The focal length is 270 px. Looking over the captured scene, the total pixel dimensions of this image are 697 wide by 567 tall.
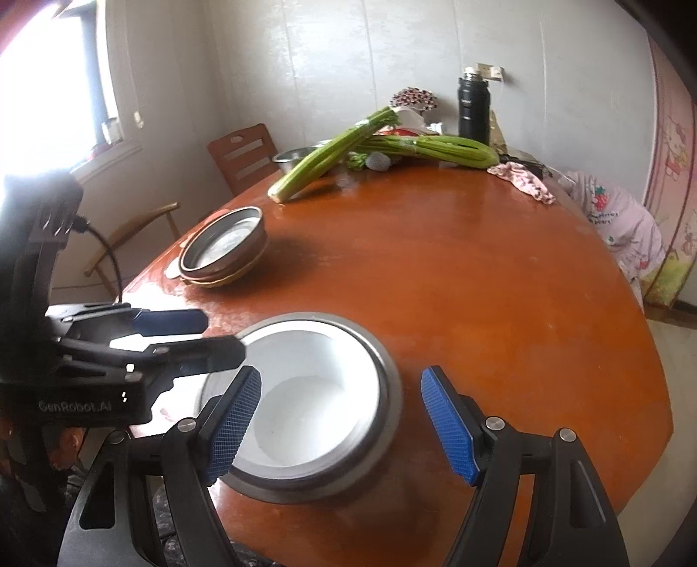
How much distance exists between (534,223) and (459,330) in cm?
30.8

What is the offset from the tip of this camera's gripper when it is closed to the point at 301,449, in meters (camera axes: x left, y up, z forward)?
(0.030, -0.065, 0.032)

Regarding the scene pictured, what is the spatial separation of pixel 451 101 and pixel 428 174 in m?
0.708

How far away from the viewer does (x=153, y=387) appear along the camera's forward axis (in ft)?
0.256

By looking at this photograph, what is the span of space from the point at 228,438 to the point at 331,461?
0.060m

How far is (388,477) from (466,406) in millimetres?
111

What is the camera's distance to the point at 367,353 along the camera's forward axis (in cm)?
16.1

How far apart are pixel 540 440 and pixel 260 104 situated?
5.305 ft

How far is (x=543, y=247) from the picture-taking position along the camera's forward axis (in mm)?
323

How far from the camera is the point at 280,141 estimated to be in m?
1.275

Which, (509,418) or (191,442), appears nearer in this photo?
(191,442)

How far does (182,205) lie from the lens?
3.642ft

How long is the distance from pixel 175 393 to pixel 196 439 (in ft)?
0.667

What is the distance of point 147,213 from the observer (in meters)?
0.861

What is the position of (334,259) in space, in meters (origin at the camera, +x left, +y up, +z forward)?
(0.011, 0.051, 0.350)

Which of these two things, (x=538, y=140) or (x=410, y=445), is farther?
(x=538, y=140)

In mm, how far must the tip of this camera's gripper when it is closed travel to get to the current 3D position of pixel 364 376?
24

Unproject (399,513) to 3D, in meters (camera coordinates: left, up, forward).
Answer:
(-0.037, -0.140, 0.133)

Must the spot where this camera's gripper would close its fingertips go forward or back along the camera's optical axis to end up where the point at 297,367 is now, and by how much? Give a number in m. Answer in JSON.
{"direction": "forward", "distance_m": 0.068}

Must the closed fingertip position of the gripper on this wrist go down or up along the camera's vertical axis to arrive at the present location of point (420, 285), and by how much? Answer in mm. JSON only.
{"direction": "up", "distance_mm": 52}

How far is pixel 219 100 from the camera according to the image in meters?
1.109

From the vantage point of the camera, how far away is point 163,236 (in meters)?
1.000

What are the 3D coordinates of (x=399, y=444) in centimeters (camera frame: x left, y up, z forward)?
(-4.0, -10.5, 17.1)

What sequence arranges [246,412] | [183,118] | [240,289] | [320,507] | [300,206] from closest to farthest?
1. [246,412]
2. [320,507]
3. [240,289]
4. [300,206]
5. [183,118]

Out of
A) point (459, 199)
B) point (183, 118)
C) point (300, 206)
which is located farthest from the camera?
point (183, 118)

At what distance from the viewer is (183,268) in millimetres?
319
